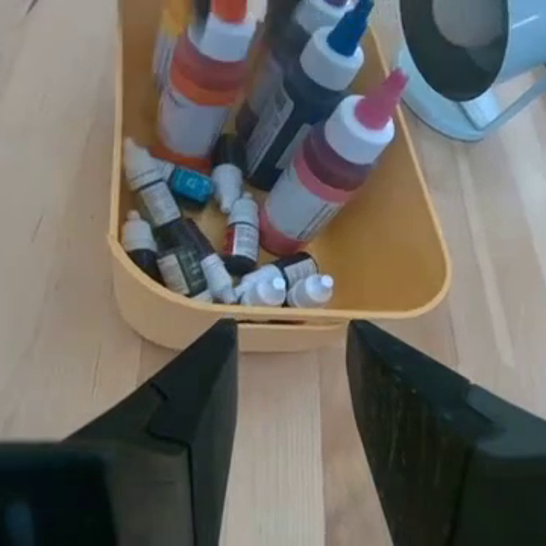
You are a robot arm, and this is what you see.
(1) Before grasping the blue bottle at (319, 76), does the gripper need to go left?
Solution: no
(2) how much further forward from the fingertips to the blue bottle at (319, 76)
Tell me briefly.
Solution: Roughly 156 millimetres.
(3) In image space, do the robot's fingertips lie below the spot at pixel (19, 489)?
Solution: No.
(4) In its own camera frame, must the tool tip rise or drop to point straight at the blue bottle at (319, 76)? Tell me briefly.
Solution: I'd say up.
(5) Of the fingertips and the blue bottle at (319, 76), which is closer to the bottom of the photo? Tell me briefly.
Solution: The fingertips are closer to the bottom edge than the blue bottle at (319, 76).
